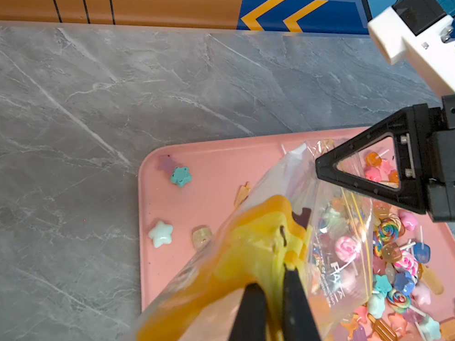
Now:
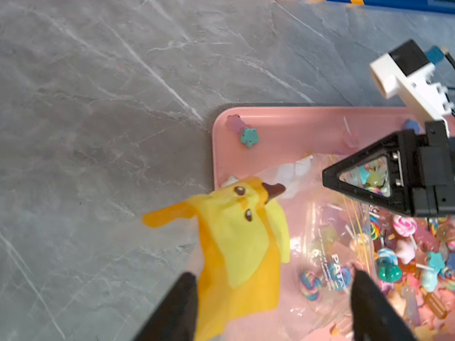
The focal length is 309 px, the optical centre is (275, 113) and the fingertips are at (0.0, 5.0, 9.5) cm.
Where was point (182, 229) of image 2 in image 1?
[102, 289]
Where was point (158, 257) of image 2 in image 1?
[73, 326]
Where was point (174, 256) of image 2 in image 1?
[92, 322]
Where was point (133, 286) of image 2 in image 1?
out of view
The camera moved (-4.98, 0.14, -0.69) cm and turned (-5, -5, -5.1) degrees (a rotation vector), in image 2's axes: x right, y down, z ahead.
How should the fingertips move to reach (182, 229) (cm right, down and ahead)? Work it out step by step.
In image 1: (102, 289)
Lens distortion: small
Corrected for the turn = (102, 289) rotated by (5, 5, 5.1) degrees = (130, 235)
Parallax in x = 130 - 182 = -52 px
Pixels from centre = 130 - 275 = -145 px
Depth = (focal length * move right - pixels from centre * move ahead) / parallax = (309 * (-4.98) - (-145) * (-0.69)) / (-52) = (-1538.82 - 100.05) / (-52) = -1638.87 / (-52) = 31.5 cm
Right of the camera: about -9.5 cm
Down from the camera: about 11.1 cm
From the fingertips = (right, down, depth) - fingertips = (-9.5, 11.1, 31.5) - (0.0, 5.0, 9.5) = (-9.5, 6.1, 22.0) cm
Between the fingers? no
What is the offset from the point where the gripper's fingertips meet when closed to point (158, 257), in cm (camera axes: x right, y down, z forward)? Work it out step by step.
In image 1: (73, 326)
Lens distortion: small
Corrected for the turn = (73, 326) rotated by (5, 5, 5.1) degrees = (103, 264)
Parallax in x = 103 - 158 = -55 px
Pixels from centre = 103 - 275 = -172 px
Depth = (focal length * move right - pixels from centre * move ahead) / parallax = (309 * (-4.98) - (-172) * (-0.69)) / (-55) = (-1538.82 - 118.68) / (-55) = -1657.5 / (-55) = 30.1 cm
Right of the camera: about -11.4 cm
Down from the camera: about 13.2 cm
From the fingertips = (right, down, depth) - fingertips = (-11.4, 13.2, 30.1) - (0.0, 5.0, 9.5) = (-11.4, 8.2, 20.6) cm
Between the fingers? no
